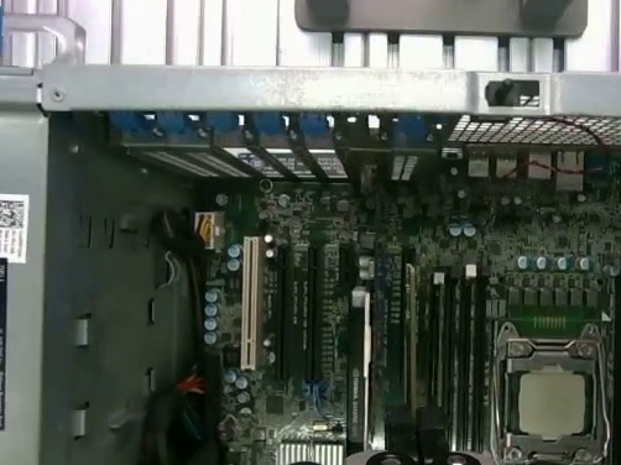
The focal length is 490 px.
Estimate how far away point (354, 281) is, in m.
0.325
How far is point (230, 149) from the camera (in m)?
0.228
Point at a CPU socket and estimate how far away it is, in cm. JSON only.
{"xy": [553, 402], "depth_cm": 31.9}
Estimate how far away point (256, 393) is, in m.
0.327
